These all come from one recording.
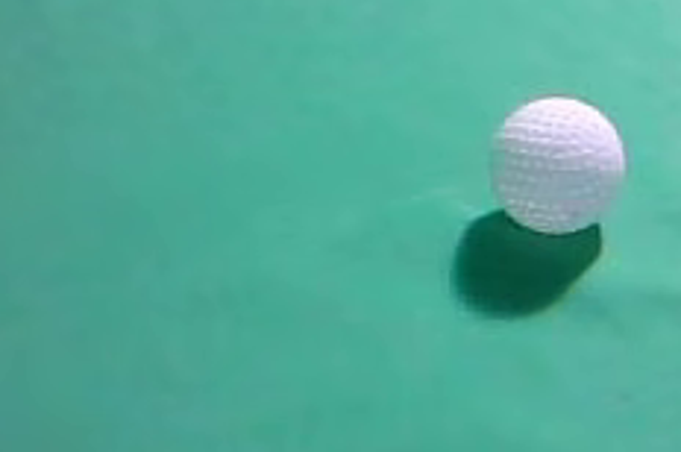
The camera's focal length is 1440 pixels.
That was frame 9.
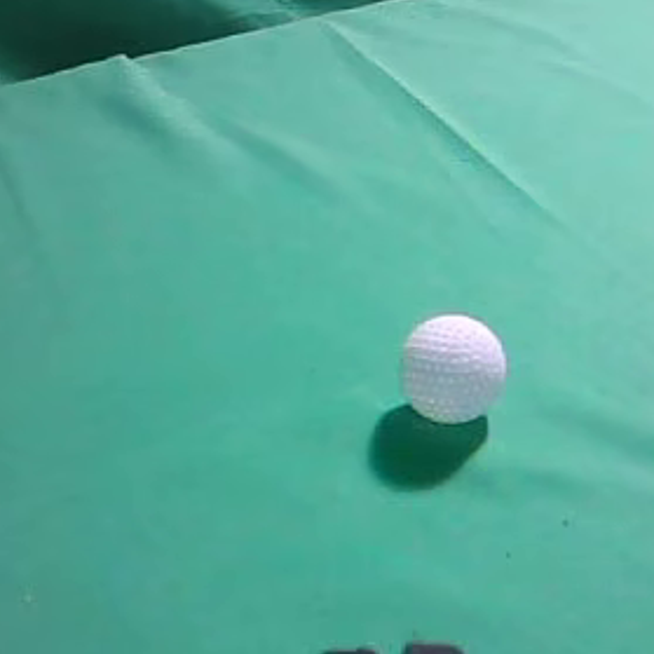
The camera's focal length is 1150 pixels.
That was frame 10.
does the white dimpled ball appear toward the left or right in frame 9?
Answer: right
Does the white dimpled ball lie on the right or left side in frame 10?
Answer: right
